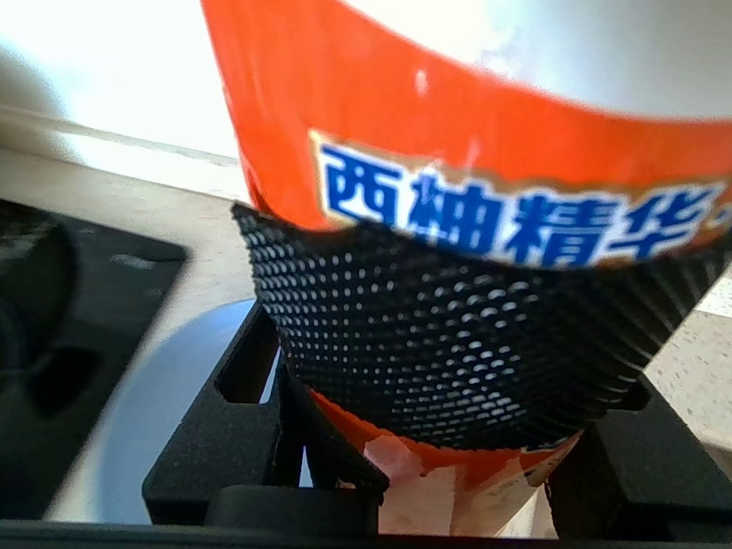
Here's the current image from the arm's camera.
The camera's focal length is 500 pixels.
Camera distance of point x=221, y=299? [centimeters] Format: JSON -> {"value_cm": 37.0}
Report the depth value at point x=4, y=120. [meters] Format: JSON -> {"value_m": 0.438}
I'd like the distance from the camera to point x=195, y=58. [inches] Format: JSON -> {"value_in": 13.1}
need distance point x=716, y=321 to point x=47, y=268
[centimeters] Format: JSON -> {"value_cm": 51.1}
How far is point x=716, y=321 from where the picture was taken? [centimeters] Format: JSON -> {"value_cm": 34.9}
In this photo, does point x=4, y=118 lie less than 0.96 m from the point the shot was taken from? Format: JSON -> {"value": true}
